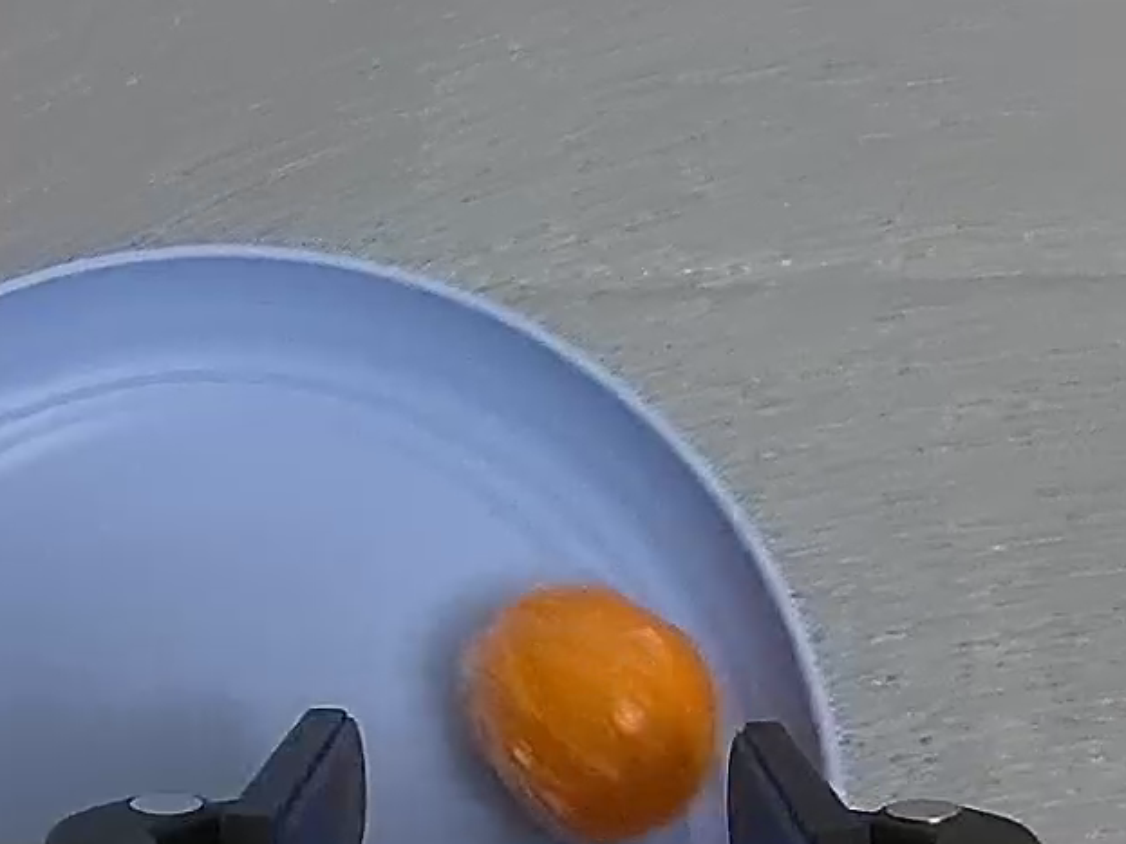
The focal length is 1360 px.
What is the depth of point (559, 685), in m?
0.192
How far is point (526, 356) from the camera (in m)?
0.233
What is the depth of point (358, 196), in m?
0.281
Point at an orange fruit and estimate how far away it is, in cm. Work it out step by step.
Pixel: (593, 707)
Endpoints: (490, 626), (698, 794)
Span in the image = sqrt((698 - 490)**2 + (794 - 626)**2) = 267 px
Physical span ~ 4.0 cm
Distance = focal length * physical span / span in the image = 1360 * 4.0 / 267 = 20.4 cm
